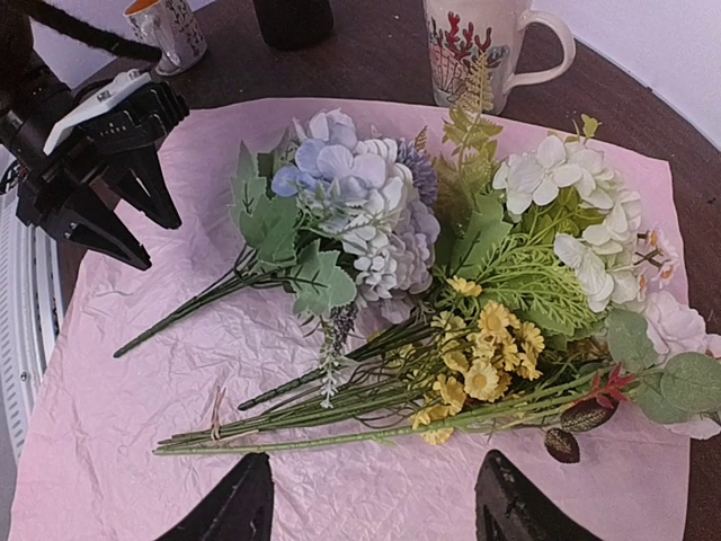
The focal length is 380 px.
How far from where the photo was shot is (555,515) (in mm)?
57

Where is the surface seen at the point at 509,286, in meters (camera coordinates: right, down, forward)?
(0.085, 0.011, 0.216)

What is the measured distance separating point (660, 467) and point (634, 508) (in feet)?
0.117

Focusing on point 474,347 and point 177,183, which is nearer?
point 474,347

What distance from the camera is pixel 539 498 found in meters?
0.064

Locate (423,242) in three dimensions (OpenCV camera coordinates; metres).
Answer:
(0.032, -0.014, 0.216)

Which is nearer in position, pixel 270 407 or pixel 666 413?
pixel 666 413

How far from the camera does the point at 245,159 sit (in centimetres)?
23.9

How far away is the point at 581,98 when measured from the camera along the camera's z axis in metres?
0.347

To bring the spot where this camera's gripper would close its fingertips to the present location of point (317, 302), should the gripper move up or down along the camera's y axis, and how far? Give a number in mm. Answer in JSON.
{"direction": "up", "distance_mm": 35}

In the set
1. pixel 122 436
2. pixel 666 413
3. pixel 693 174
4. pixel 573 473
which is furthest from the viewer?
pixel 693 174

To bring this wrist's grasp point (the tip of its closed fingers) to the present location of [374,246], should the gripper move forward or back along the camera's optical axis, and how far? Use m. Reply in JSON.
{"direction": "forward", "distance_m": 0.104}

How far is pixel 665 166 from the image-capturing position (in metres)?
0.294

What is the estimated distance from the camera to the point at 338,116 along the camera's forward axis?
0.231 meters

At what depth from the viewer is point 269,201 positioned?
0.226 m

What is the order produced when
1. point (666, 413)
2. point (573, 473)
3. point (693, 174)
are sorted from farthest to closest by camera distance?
point (693, 174) → point (573, 473) → point (666, 413)

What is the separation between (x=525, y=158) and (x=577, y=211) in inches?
1.84

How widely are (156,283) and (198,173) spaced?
119 millimetres

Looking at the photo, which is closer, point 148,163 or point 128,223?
point 148,163

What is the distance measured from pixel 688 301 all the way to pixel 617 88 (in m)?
0.267

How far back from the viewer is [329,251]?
0.207 m

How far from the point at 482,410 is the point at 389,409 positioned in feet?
0.200

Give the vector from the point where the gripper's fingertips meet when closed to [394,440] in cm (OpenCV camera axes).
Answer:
(1.7, 5.7, 13.8)

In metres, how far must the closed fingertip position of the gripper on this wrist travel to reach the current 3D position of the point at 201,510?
0.047

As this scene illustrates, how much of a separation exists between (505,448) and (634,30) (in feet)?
1.643

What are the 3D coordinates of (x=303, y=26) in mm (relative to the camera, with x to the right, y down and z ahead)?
(-78, -301, 408)

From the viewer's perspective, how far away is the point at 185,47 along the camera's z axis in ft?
1.399
